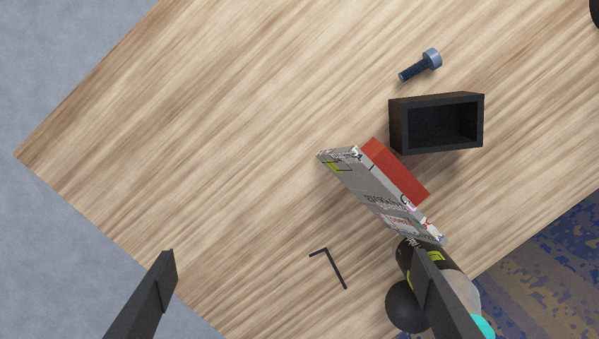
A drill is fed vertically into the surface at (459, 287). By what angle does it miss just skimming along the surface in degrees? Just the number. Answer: 24
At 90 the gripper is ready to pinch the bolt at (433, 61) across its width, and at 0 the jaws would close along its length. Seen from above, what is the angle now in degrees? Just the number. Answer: 31
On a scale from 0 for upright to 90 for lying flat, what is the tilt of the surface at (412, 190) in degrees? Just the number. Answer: 90
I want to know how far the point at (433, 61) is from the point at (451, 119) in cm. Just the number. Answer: 7
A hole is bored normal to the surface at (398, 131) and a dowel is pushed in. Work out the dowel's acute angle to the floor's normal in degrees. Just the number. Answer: 90
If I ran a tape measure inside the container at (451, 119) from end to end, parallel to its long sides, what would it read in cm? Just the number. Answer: 7
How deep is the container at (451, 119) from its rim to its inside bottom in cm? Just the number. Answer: 4
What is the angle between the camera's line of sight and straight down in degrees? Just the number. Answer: 16
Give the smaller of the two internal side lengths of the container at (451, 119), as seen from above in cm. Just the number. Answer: 4
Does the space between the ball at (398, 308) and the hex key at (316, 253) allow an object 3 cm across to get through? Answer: Yes
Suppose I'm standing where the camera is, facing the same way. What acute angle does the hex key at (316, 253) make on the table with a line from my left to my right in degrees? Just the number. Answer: 64
